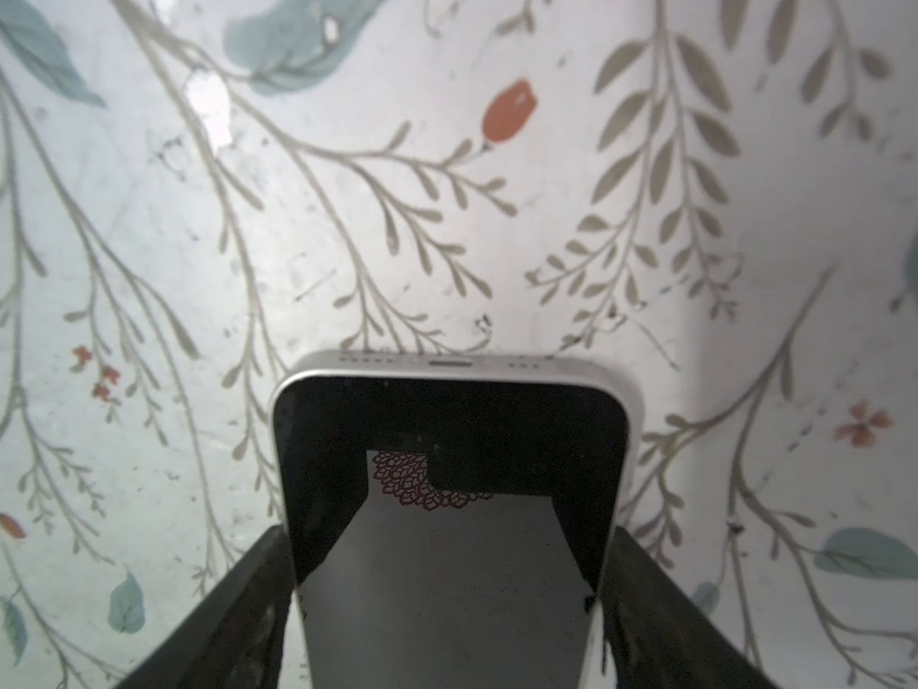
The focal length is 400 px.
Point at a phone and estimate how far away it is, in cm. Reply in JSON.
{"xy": [453, 463], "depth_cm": 8.4}
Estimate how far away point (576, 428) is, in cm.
8.0
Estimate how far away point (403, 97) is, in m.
0.064
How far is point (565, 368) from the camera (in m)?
0.079
